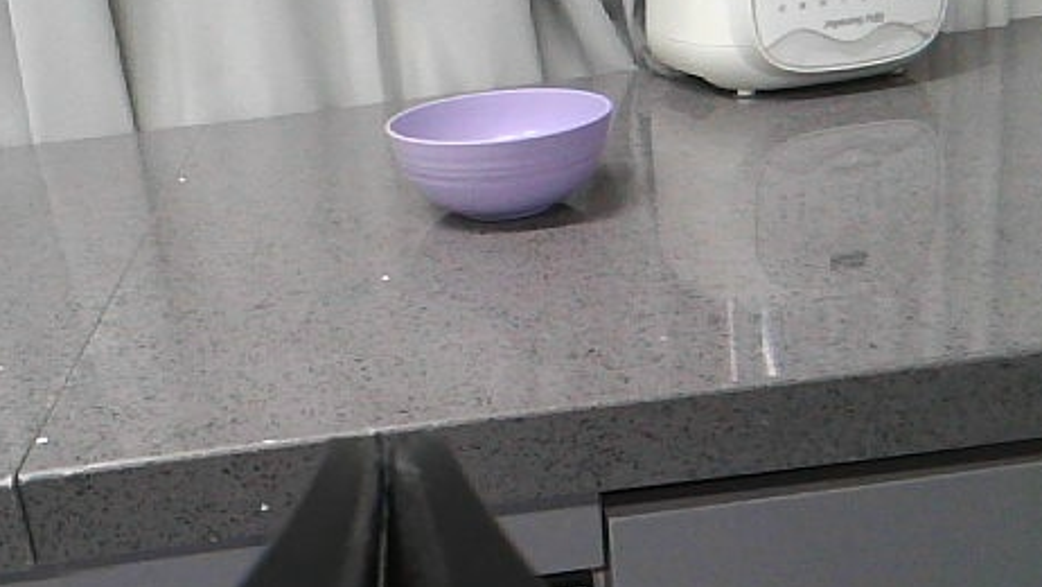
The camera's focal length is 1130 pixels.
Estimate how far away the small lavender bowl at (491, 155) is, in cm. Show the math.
Real size ≈ 11.6 cm
Edges: (403, 168), (606, 139)
Size in the image = √((606 − 403)² + (168 − 139)²) = 205 px
Distance from the camera = focal length × real size ÷ size in the image = 1130 × 11.6 ÷ 205 = 63.9 cm
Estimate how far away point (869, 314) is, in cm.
48.8
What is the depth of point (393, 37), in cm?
105.4
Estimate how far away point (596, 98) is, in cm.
67.5
